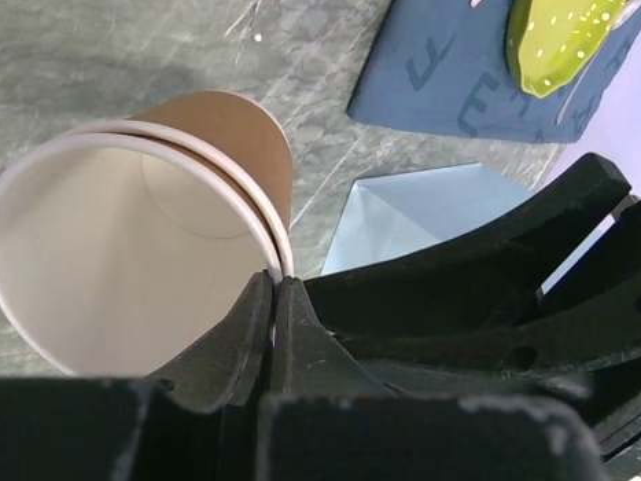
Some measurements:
Q1. Determine whether the spot at (367, 239) or the spot at (140, 250) is closer to the camera.
A) the spot at (140, 250)
B) the spot at (367, 239)
A1. A) the spot at (140, 250)

Q2. Determine whether the spot at (437, 102) or the spot at (308, 314) is closer to the camera.
A) the spot at (308, 314)
B) the spot at (437, 102)
A2. A) the spot at (308, 314)

Q3. Determine whether the spot at (39, 114) or the spot at (633, 77) is closer to the camera.
A) the spot at (39, 114)
B) the spot at (633, 77)
A3. A) the spot at (39, 114)

Q4. Check: the spot at (525, 292) nearer than 10 inches to camera?
A) No
B) Yes
A4. B) Yes

Q5. I want to know how far the spot at (525, 292) is from the spot at (39, 114).
A) 8.9 inches
B) 4.2 inches
C) 2.0 inches
A5. A) 8.9 inches

Q6. How long would a straight line from the spot at (140, 250) to the spot at (633, 77) be?
A) 45.4 inches
B) 30.5 inches
C) 20.5 inches
D) 67.5 inches
A6. B) 30.5 inches

Q7. dist the spot at (367, 239) to the spot at (437, 102)?
A) 5.1 inches
B) 7.6 inches
C) 3.4 inches
A7. A) 5.1 inches

